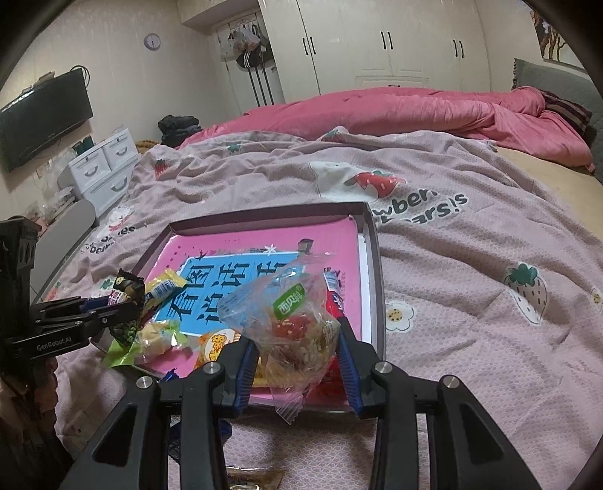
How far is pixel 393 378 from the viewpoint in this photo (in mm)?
67

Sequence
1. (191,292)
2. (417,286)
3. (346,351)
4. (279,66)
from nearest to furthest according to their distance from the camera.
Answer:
(346,351) → (417,286) → (191,292) → (279,66)

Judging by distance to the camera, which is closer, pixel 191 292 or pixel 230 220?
pixel 191 292

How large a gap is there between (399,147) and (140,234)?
542mm

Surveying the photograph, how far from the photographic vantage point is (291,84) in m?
1.937

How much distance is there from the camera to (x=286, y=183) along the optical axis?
0.376m

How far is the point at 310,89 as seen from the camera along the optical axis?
6.404 ft

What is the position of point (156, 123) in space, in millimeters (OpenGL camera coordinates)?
(-1360, 1336, -1600)

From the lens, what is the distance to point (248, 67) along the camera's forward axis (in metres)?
2.233

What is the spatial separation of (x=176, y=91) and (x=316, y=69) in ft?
4.934

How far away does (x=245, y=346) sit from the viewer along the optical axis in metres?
0.087

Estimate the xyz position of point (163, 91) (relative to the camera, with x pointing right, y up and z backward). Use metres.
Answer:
(-1.369, 1.740, -1.542)

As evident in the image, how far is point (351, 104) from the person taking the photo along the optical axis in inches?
22.25

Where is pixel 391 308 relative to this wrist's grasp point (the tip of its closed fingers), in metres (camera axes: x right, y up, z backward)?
(0.079, -0.002, -0.057)

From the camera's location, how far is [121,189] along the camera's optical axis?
3.672 ft

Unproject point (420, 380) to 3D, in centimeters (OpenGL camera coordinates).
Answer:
(4.4, -4.3, -6.8)

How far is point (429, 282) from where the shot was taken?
0.191 meters

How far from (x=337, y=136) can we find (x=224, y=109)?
305.3cm

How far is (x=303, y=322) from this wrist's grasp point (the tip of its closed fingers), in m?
0.035

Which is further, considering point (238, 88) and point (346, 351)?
point (238, 88)

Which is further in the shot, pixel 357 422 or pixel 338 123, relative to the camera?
pixel 338 123

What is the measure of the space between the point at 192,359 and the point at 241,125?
73.0cm

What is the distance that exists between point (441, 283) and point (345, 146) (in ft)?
1.210

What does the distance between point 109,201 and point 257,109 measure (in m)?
1.127

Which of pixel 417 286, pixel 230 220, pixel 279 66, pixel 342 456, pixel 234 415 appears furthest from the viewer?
pixel 279 66

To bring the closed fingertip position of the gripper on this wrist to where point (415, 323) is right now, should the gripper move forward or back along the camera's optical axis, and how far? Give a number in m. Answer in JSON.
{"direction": "forward", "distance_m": 0.040}

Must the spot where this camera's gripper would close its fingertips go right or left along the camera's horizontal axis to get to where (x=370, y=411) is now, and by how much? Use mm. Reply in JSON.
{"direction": "right", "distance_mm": 22}
